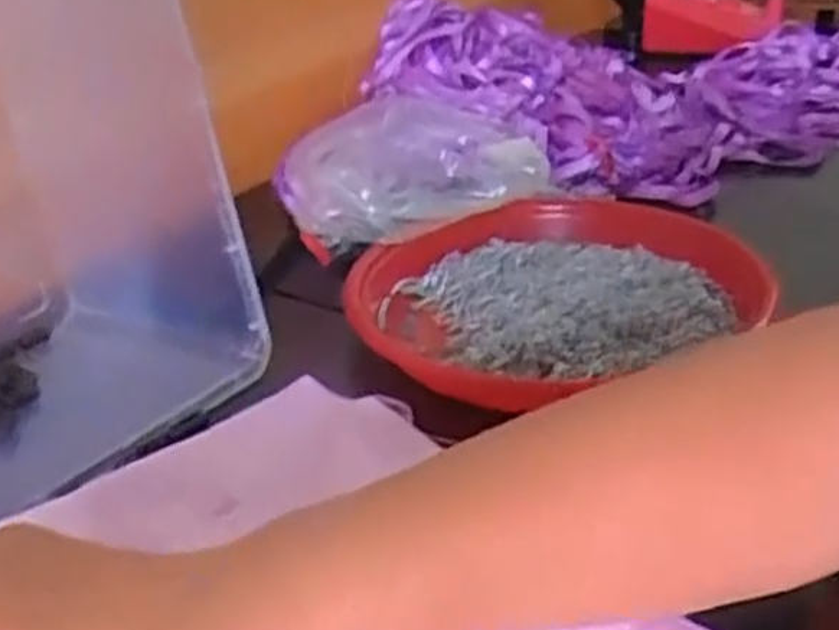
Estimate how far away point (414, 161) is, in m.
0.637
